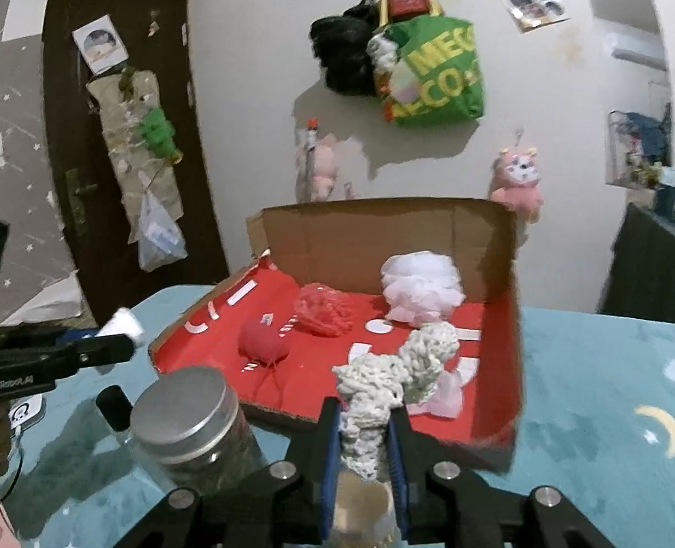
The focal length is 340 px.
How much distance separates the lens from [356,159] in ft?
4.099

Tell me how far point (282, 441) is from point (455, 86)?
1017 mm

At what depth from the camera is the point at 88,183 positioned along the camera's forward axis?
995 mm

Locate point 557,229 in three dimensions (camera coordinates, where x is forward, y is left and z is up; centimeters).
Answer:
(100.9, -77.4, 18.5)

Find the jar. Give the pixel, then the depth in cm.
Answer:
[186, 424], 12.5 cm

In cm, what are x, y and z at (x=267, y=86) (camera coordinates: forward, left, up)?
(126.0, 30.9, 81.5)

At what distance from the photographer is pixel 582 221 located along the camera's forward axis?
95.1 cm

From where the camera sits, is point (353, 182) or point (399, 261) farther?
point (353, 182)

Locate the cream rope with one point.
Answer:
[393,380]

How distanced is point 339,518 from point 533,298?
1.274m

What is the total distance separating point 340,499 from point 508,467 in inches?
5.41

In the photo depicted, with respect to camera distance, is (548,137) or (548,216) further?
(548,216)

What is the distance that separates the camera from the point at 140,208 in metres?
1.183

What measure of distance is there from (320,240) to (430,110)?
2.380 ft

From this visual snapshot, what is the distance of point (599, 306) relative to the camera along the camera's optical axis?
3.339 ft

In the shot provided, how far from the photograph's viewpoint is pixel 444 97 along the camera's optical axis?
35.02 inches

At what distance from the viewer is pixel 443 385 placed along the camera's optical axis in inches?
10.43

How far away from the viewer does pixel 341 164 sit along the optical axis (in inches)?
50.45

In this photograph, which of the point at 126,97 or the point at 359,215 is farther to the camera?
the point at 126,97
